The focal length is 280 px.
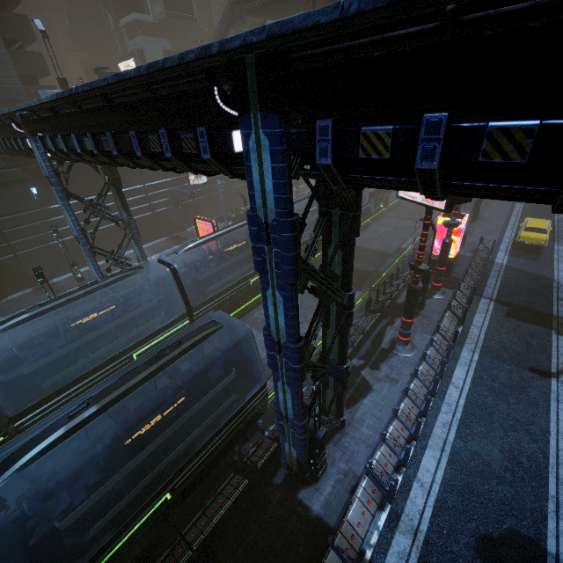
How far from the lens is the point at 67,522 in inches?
261

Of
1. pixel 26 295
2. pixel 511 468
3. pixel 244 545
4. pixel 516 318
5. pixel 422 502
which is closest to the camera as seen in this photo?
pixel 244 545

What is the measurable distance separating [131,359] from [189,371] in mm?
5223

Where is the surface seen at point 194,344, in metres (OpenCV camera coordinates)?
(-2.86, 2.08, 9.30)

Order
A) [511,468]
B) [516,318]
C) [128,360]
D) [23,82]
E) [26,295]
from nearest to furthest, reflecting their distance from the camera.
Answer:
[511,468] → [128,360] → [516,318] → [26,295] → [23,82]

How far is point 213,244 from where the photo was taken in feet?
95.9

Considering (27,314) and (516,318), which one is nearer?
(27,314)

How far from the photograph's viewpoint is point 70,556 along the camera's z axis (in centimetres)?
770

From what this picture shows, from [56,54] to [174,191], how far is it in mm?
84318

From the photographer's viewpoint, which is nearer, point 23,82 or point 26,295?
point 26,295

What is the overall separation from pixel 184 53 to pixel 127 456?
380 inches

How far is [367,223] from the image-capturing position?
112ft

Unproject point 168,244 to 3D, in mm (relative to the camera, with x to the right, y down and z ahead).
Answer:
(-12091, -3905, 30109)

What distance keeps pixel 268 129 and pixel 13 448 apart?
49.9 feet

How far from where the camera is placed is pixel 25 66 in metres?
29.8

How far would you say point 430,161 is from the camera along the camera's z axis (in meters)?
3.10

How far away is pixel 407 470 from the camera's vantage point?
10.1 metres

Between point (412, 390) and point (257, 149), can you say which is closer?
point (257, 149)

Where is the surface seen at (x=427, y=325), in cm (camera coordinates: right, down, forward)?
(854, 255, 1652)

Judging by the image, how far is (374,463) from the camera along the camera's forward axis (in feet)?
31.9

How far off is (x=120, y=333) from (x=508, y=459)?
17.1m

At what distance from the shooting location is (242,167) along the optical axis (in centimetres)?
542

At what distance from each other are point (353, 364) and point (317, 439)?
620 centimetres
